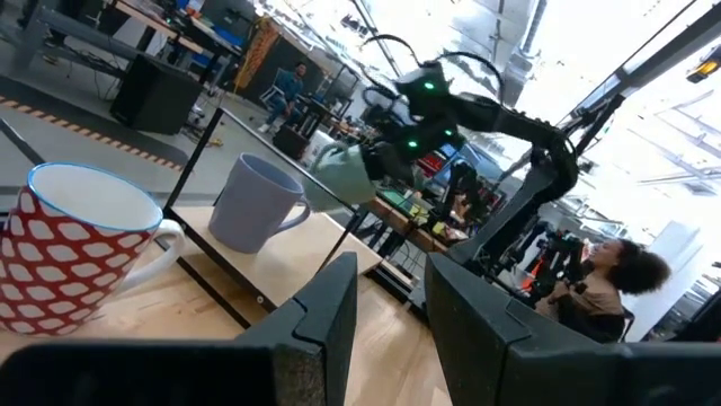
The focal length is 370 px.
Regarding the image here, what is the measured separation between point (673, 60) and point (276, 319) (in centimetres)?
275.9

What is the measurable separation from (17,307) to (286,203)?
0.243 m

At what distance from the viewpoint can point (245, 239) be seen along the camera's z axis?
0.422 metres

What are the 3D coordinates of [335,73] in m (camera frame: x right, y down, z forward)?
(-0.353, -1.678, 4.616)

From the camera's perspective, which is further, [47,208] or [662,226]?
[662,226]

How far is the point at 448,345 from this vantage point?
85 millimetres

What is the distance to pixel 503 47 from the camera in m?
4.207

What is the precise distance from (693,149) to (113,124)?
5296 millimetres

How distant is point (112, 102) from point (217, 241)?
3663 mm

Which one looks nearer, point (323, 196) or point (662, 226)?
point (323, 196)

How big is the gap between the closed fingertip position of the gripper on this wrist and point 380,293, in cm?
64.0

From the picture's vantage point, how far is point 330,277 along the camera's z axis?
8.5cm

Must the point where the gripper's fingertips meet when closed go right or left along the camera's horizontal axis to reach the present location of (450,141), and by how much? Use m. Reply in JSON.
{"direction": "right", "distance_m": 0.131}

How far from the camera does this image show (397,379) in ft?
1.606

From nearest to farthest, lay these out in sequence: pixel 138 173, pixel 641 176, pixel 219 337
pixel 219 337
pixel 138 173
pixel 641 176

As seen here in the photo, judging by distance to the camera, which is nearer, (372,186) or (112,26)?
(372,186)

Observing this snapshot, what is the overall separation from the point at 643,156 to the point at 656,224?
75.9 cm

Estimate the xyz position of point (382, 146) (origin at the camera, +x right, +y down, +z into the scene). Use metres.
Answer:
(0.028, -0.087, 0.526)

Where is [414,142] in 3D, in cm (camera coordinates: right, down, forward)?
(8.0, -10.1, 57.7)

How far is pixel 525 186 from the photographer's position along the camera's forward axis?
0.743 m

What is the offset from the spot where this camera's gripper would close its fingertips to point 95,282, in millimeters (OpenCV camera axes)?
(-193, 33, 137)

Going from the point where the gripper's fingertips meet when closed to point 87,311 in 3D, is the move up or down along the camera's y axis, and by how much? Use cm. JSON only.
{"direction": "down", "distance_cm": 5.9}

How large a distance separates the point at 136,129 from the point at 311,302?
3.631 m

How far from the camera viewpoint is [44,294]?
242 mm

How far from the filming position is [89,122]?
8.748 ft

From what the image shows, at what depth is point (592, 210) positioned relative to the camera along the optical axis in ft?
14.077

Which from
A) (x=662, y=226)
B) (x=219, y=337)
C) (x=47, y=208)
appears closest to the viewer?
(x=47, y=208)
